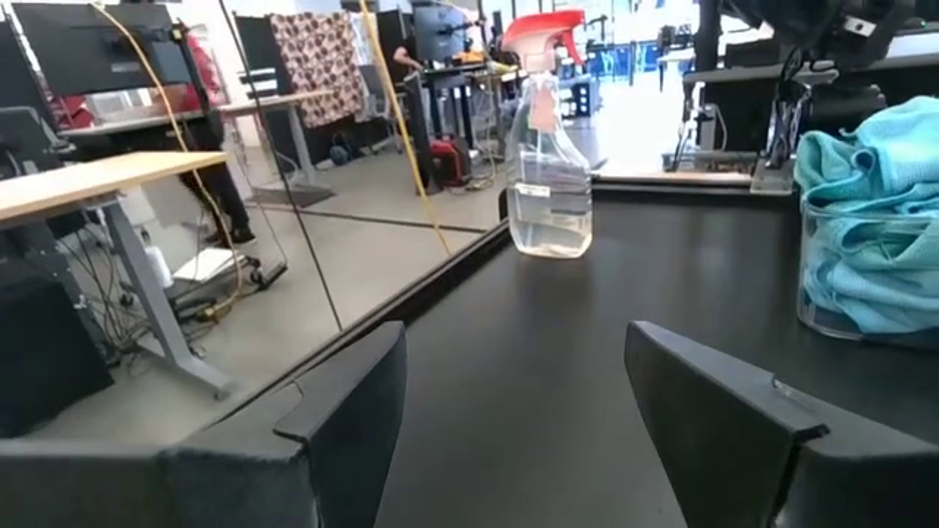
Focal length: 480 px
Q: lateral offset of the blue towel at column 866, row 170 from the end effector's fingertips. 301 millimetres right or so.
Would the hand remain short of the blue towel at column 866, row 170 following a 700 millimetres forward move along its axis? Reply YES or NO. NO
